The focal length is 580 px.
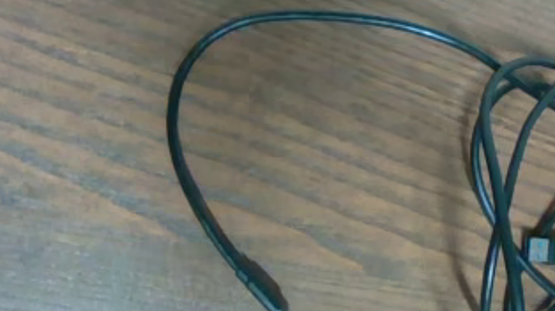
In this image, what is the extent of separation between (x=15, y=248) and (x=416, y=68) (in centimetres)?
19.7

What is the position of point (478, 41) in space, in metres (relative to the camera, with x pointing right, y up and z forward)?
(0.107, 0.061, 0.298)

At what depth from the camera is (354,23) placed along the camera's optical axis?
0.285m

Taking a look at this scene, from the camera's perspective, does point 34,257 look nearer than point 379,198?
Yes

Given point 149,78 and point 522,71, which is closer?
point 149,78

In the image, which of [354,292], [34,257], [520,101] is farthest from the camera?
[520,101]

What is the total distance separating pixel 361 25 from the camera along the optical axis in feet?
0.938

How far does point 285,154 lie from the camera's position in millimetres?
269

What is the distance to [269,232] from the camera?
26.2 cm

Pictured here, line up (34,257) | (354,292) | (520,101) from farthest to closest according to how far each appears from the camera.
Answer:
(520,101) → (354,292) → (34,257)

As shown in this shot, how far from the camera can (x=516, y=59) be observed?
0.294 m

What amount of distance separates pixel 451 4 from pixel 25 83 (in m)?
0.204

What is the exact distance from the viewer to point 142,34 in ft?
0.869

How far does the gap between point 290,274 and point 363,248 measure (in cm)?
3.7

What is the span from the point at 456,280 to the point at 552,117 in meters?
0.107

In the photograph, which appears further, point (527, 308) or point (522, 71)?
point (522, 71)

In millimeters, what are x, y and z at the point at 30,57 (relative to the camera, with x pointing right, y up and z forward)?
(-99, 39, 255)

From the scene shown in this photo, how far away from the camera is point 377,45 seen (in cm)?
28.6

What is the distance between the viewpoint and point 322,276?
26.3cm

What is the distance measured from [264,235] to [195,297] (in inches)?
1.56

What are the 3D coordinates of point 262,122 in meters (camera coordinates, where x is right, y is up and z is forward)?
(-0.006, 0.015, 0.269)

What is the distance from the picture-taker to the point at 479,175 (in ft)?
0.922

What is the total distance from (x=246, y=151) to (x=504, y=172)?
0.136 m
